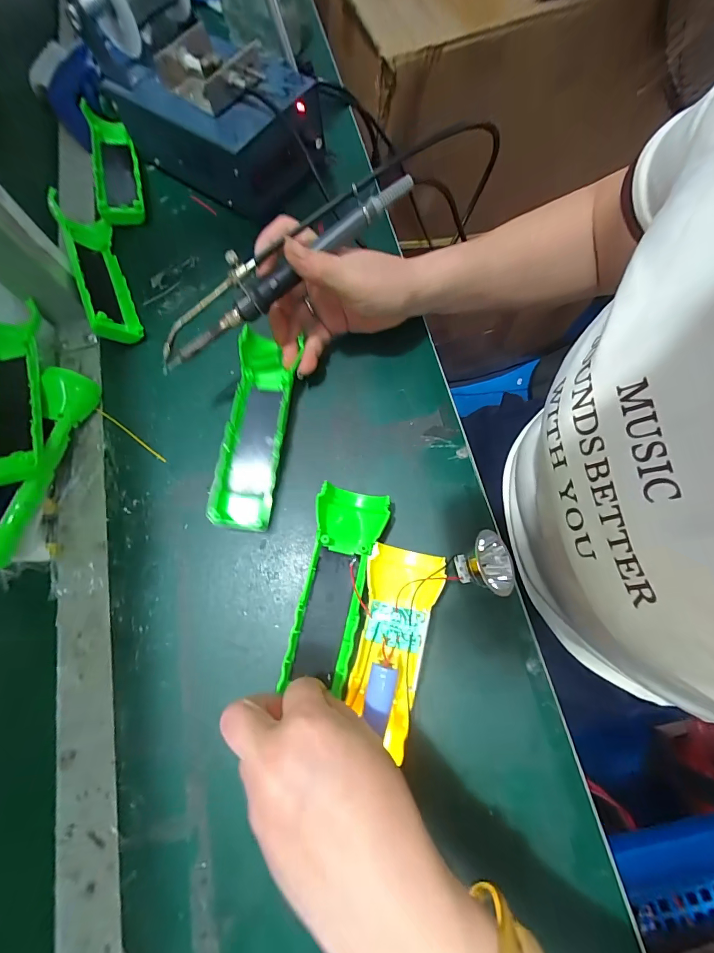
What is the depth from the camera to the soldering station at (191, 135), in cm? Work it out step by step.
Edges: (103, 94), (319, 94)
Real size across the view ≈ 21.7 cm
Size in the image = 319 - 103 = 216 px
Focal length ≈ 390 px
Distance from the camera = focal length · real size / size in the image = 390 · 21.7 / 216 = 39.2 cm
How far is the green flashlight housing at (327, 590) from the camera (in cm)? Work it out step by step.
Edges: (327, 481), (282, 691)
Real size across the view ≈ 15.3 cm
Size in the image = √((327 - 282)² + (691 - 481)²) = 215 px
Distance from the camera = focal length · real size / size in the image = 390 · 15.3 / 215 = 27.8 cm
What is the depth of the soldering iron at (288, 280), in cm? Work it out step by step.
Edges: (164, 359), (413, 188)
Real size across the view ≈ 20.9 cm
Size in the image = √((413 - 164)² + (359 - 188)²) = 302 px
Distance from the camera = focal length · real size / size in the image = 390 · 20.9 / 302 = 27.0 cm
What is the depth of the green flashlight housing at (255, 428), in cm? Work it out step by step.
Edges: (270, 338), (234, 528)
Real size across the view ≈ 15.6 cm
Size in the image = √((270 - 234)² + (528 - 338)²) = 193 px
Distance from the camera = focal length · real size / size in the image = 390 · 15.6 / 193 = 31.5 cm
